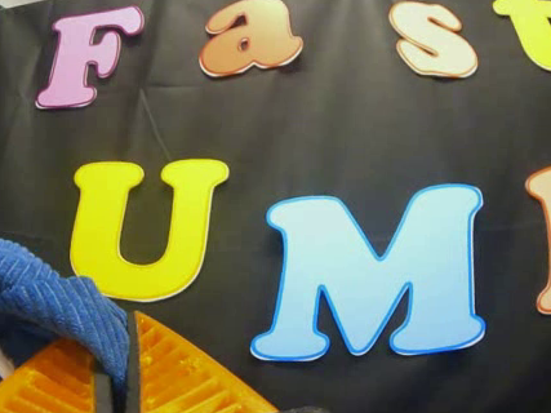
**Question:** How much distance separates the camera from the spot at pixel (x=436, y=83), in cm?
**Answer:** Around 73.0 cm.

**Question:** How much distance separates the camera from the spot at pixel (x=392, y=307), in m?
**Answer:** About 0.577 m from the camera.

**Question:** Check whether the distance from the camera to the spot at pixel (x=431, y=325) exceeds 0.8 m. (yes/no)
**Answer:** no

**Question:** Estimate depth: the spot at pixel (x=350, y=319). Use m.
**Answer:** Looks like 0.581 m.

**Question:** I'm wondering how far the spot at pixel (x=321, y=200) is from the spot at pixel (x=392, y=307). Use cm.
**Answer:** Roughly 22.3 cm.

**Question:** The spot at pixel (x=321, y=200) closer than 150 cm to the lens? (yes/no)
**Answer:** yes

